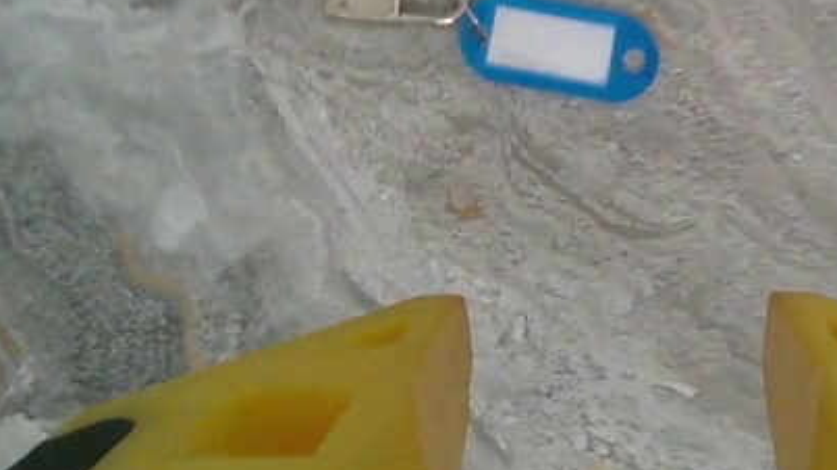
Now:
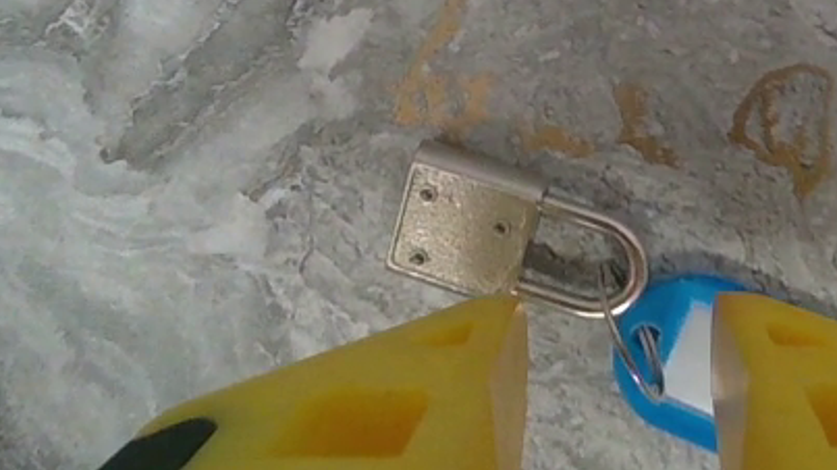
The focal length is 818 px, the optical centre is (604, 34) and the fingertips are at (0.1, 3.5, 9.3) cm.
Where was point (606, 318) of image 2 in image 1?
[451, 25]
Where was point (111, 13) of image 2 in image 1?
out of view
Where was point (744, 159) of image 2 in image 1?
out of view
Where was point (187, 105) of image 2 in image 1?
out of view
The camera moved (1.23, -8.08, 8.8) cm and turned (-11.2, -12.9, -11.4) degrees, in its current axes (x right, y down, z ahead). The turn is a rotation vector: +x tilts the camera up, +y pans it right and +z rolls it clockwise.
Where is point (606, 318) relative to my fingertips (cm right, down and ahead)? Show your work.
Same point in image 1: (451, 25)
Lens distortion: small
Corrected for the turn = (451, 25) rotated by (11.2, 12.9, 11.4) degrees = (656, -148)
Disparity in y = -148 - 318 = -466 px
Pixels from centre = -148 - 34 = -182 px
Depth = (focal length · move down - pixels from centre · move ahead) / disparity = (818 · (-8.08) - (-182) · 8.8) / (-466) = (-6609.44 - (-1601.6)) / (-466) = -5007.84 / (-466) = 10.7 cm
Right of the camera = (x - centre x) · depth / focal length = (606 - 604) · 10.7 / 818 = 0.0 cm
Down from the camera = (y - centre y) · depth / focal length = (318 - 34) · 10.7 / 818 = 3.7 cm
Offset = (right, down, depth) - fingertips = (0.0, 3.7, 10.7) - (0.1, 3.5, 9.3) = (-0.1, 0.2, 1.4) cm
Between the fingers? maybe
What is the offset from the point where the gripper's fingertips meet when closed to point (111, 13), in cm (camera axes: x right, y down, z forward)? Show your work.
Same point in image 1: out of view, so can't triangulate
Depth by eye ≈ 11.4 cm
Right of the camera = (x - centre x) · depth / focal length = (111 - 604) · 11.4 / 818 = -6.9 cm
Down from the camera = (y - centre y) · depth / focal length = (13 - 34) · 11.4 / 818 = -0.3 cm
Offset = (right, down, depth) - fingertips = (-6.9, -0.3, 11.4) - (0.1, 3.5, 9.3) = (-7.0, -3.8, 2.1) cm
Between the fingers? no
